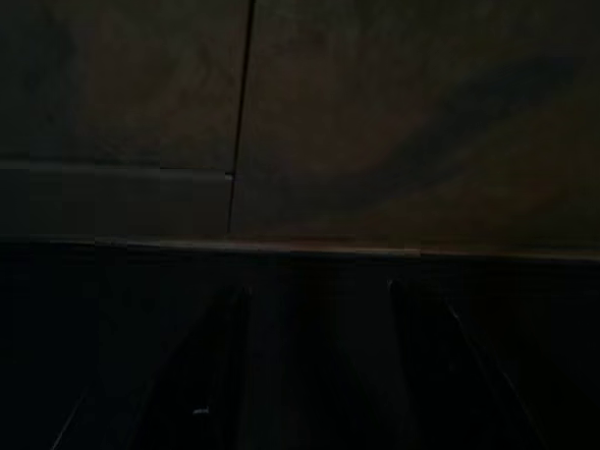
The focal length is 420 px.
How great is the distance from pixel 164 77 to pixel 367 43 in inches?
5.42

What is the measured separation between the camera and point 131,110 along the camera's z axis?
0.310 m

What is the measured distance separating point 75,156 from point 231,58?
202mm

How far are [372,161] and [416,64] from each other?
0.447ft

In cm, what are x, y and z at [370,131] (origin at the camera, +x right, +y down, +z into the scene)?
(6.0, -8.0, 34.7)

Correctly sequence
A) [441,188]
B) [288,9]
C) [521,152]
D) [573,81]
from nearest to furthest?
1. [288,9]
2. [573,81]
3. [521,152]
4. [441,188]

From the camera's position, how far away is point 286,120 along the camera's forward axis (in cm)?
32.8

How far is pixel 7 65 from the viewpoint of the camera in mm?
260

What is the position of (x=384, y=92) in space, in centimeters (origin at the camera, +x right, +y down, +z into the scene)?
(6.2, -9.7, 29.6)

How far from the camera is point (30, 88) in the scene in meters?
0.281

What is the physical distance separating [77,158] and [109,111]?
0.307 ft

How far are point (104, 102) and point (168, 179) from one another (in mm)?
134

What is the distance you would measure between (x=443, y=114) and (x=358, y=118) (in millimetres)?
68

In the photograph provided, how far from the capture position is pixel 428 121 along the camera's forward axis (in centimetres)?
33.4

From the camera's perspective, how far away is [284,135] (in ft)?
1.147

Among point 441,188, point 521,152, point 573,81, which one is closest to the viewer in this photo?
point 573,81

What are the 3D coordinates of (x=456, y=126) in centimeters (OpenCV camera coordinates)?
(13.2, -8.3, 34.2)

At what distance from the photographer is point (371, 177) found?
43.3cm

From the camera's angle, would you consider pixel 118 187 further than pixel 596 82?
Yes

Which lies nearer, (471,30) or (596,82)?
(471,30)

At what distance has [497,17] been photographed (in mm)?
234

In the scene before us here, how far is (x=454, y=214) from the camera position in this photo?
0.547 metres

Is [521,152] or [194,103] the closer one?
[194,103]
